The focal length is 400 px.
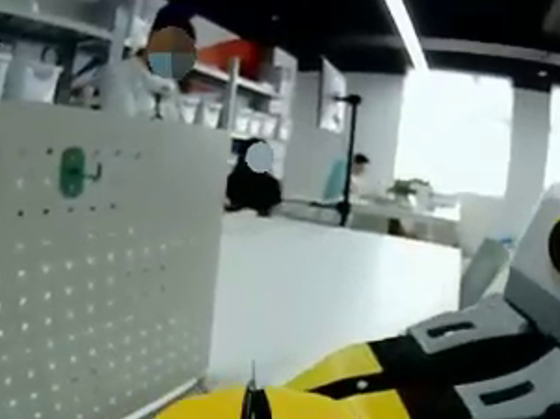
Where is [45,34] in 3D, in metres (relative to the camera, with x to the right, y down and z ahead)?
(-1.643, -1.246, 2.248)

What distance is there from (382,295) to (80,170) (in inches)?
36.10

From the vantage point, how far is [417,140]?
17.302 feet

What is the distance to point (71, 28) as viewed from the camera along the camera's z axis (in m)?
2.18

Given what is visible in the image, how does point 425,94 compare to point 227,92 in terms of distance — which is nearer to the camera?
point 227,92

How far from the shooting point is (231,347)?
68.3 centimetres

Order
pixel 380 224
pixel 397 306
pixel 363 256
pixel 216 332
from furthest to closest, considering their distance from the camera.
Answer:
pixel 380 224 > pixel 363 256 > pixel 397 306 > pixel 216 332

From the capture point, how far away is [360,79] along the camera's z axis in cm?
551.5

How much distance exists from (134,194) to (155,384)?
0.847 feet

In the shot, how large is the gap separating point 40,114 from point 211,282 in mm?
336

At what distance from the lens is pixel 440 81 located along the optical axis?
519.0 cm

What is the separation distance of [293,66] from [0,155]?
5504 mm

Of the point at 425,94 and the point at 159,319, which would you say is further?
the point at 425,94

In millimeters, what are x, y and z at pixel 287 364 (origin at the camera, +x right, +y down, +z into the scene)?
(16, 267, 649)

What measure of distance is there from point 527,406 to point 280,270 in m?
1.10

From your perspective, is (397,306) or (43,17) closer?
(397,306)

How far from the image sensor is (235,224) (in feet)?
6.07

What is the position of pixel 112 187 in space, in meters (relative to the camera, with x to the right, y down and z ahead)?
(-0.161, -0.021, 0.358)

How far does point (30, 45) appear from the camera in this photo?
2.36 meters

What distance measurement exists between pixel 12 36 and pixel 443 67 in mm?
5316

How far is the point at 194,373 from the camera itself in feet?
1.78

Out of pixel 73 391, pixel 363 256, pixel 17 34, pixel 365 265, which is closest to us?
pixel 73 391

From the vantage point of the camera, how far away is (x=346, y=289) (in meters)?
1.09
